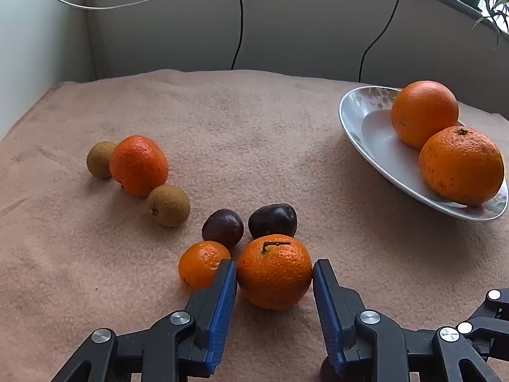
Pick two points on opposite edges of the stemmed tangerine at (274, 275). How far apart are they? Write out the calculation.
Physical size ~ 3.6 cm
Edges: (274, 234), (274, 309)
Size in the image = 309 - 234 = 75 px
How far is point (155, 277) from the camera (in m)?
0.131
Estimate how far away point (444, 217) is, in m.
0.186
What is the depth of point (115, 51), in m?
0.360
